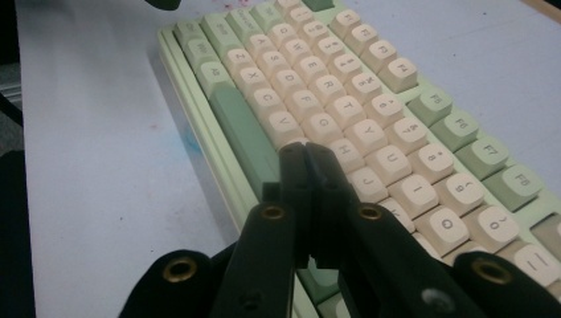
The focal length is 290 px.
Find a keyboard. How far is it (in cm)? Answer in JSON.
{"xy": [289, 73], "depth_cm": 16.9}
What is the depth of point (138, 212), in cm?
14.3
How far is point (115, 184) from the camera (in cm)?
15.0
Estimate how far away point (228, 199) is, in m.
0.137
